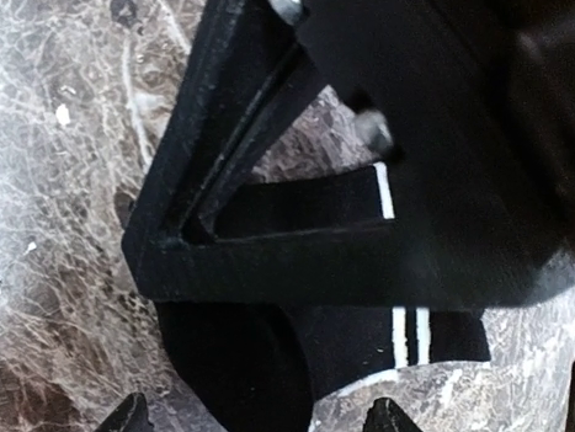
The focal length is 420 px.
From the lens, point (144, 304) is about 10.1 cm away.
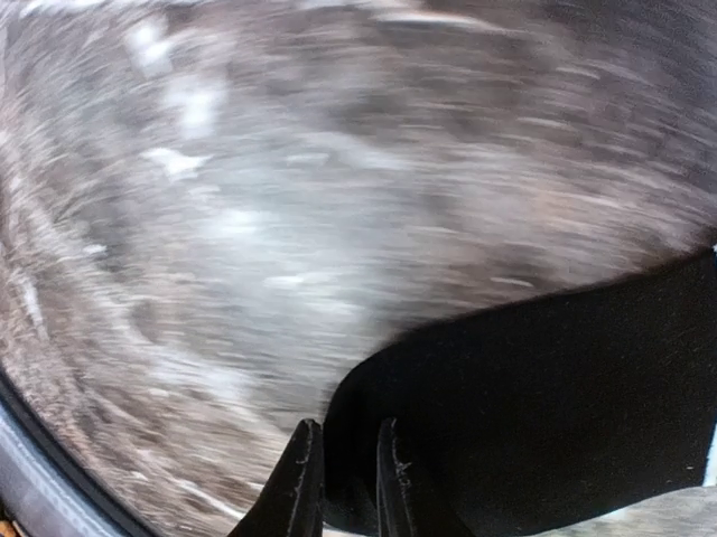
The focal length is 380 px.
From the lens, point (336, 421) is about 9.4 cm away.
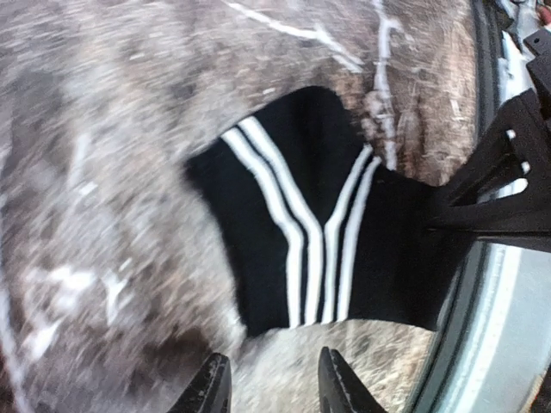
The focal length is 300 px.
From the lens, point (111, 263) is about 9.0 cm away.
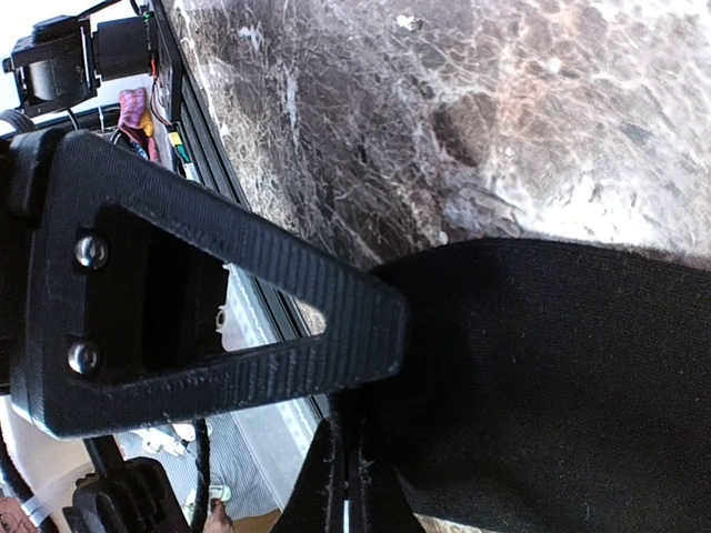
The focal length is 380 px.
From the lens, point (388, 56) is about 8.4 cm away.
